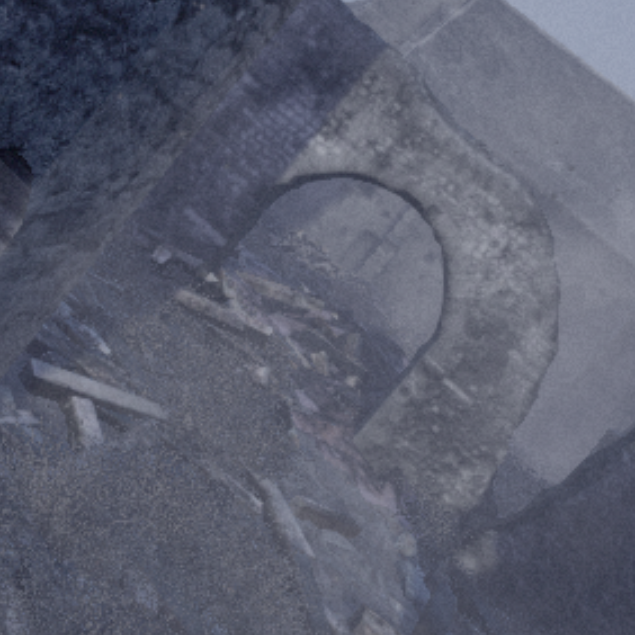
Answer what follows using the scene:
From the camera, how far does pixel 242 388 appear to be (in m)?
7.66

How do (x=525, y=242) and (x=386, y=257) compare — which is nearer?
(x=525, y=242)

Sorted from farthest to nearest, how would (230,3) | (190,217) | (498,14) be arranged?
(498,14)
(190,217)
(230,3)

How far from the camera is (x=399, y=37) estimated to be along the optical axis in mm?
28623

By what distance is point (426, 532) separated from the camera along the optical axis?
8218 mm

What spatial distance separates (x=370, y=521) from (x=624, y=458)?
9.01 ft

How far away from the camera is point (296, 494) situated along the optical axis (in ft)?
23.7

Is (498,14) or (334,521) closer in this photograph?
(334,521)

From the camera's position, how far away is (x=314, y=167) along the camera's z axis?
9178mm

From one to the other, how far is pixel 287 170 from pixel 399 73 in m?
1.93

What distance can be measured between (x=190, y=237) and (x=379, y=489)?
394 centimetres

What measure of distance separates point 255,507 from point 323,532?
113 centimetres

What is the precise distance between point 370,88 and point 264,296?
5054 millimetres

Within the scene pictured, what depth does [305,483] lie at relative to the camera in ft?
24.0

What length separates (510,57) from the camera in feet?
93.5

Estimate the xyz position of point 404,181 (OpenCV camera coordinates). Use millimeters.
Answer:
(1106, -1773, 9014)

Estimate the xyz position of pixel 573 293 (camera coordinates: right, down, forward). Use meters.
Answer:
(9.69, -1.05, 27.43)

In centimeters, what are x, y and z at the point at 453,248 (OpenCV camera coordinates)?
(170, -90, 897)

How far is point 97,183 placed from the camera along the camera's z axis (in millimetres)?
3297

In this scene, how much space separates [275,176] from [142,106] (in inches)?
246

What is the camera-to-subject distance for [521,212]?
8829 millimetres

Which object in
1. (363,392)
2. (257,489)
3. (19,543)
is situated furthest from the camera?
(363,392)

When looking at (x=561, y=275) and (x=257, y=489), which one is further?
(x=561, y=275)
